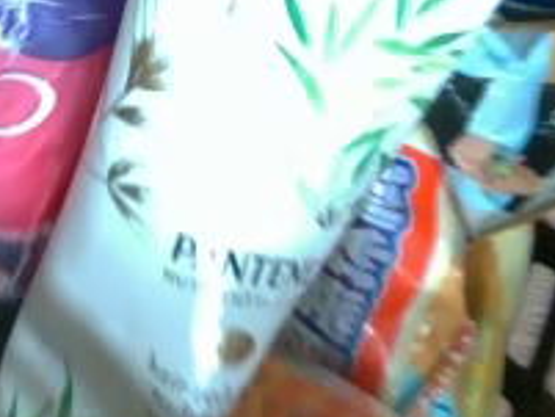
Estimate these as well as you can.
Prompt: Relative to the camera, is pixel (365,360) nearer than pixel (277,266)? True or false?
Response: false

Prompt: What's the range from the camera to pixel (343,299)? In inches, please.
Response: 8.1

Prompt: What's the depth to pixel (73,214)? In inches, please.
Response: 7.3

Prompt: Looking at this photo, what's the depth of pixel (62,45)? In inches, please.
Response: 7.3

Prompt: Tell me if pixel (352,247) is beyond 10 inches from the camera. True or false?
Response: false

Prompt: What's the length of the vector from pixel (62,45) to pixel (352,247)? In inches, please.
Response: 3.0

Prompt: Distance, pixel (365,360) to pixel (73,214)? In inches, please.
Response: 2.9

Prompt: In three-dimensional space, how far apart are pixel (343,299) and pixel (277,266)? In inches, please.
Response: 1.3

